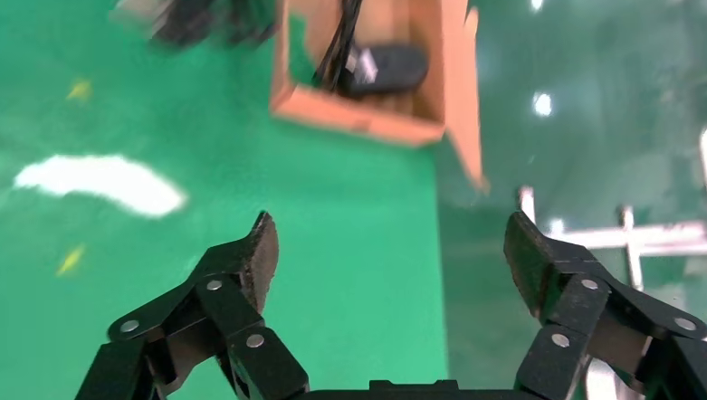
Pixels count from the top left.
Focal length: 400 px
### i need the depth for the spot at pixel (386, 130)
It's roughly 422 mm from the lens.

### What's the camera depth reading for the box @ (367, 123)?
Somewhere near 405 mm.

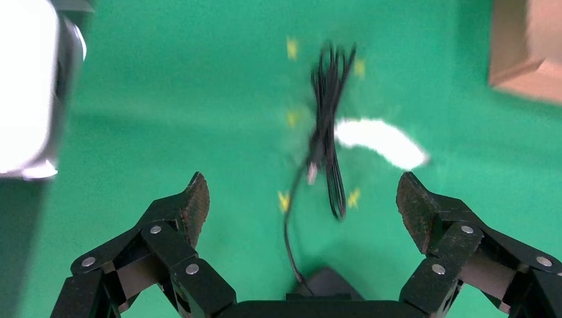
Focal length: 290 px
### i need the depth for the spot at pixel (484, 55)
It's roughly 322 mm from the lens.

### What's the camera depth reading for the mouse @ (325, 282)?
Somewhere near 256 mm.

